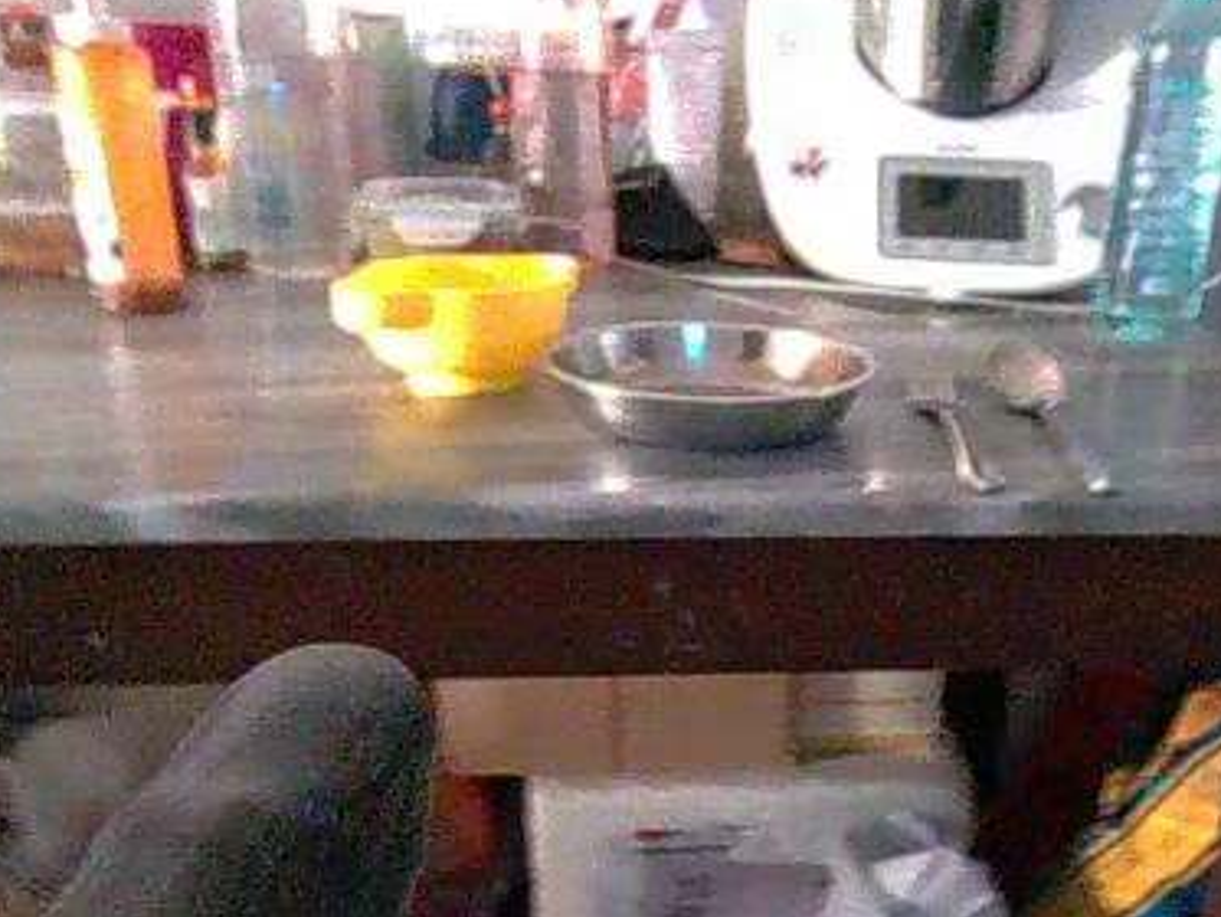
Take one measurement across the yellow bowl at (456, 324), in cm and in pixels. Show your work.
True size ≈ 10.4 cm
Opposite edges: (345, 328), (564, 322)
Size in the image = √((564 - 345)² + (328 - 322)²) = 219 px
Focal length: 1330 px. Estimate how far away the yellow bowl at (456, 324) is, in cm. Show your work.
Distance = focal length × true size / size in the image = 1330 × 10.4 / 219 = 63.2 cm
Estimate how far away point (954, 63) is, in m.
0.90
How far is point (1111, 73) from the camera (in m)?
0.94
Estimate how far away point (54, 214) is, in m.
0.88
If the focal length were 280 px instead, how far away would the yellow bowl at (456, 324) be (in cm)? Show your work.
Distance = focal length × true size / size in the image = 280 × 10.4 / 219 = 13.3 cm
